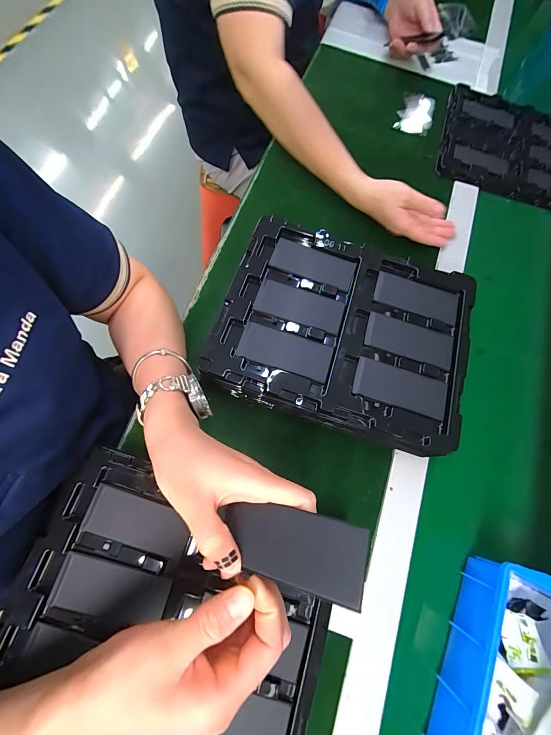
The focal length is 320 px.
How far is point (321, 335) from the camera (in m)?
0.343
